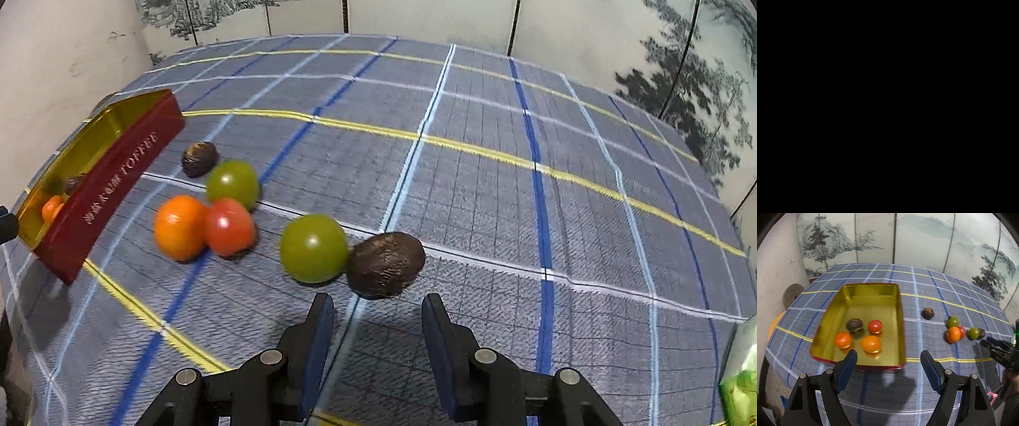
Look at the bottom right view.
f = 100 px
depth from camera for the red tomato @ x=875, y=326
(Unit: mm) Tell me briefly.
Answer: Close to 214 millimeters.
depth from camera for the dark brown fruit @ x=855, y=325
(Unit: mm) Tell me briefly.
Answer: Close to 213 millimeters.
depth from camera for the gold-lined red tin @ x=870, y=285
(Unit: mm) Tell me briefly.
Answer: Close to 288 millimeters.
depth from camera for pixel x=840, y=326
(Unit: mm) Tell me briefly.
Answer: Close to 240 millimeters.
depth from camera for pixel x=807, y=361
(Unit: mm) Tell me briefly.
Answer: Close to 171 millimeters.
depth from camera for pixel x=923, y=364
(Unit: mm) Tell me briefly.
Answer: Close to 98 millimeters.
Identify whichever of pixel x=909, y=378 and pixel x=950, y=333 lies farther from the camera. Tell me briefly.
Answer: Pixel x=950, y=333 is farther.
